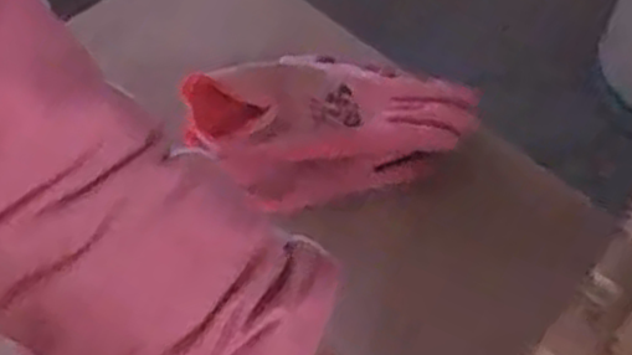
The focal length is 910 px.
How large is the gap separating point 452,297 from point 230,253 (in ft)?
1.113

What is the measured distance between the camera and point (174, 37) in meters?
0.662

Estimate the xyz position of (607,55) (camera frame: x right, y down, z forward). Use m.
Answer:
(0.518, -0.216, 1.639)

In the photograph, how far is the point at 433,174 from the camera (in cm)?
64.7

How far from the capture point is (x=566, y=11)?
5.585 feet

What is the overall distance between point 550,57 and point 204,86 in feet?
4.297

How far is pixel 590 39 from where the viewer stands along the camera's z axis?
167.9 centimetres

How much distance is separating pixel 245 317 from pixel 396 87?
1.017 feet

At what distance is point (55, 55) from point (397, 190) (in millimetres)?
365

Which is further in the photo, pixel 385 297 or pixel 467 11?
pixel 467 11

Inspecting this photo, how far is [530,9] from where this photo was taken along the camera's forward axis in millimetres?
1824

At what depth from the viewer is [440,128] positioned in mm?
601

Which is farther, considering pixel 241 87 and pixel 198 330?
pixel 241 87

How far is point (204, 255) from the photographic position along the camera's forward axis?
1.129 feet

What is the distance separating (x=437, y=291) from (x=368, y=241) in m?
0.062

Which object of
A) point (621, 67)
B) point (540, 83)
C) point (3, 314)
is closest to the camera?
point (3, 314)

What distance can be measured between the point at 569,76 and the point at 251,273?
59.40 inches

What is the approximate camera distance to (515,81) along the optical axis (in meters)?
1.858

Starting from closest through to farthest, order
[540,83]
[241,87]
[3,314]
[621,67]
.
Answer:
[3,314], [241,87], [621,67], [540,83]

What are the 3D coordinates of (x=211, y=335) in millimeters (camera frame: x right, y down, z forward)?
(-39, 60, 342)

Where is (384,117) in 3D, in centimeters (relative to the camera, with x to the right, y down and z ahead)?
(4.5, -4.0, 60.8)

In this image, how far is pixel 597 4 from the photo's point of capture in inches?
64.05
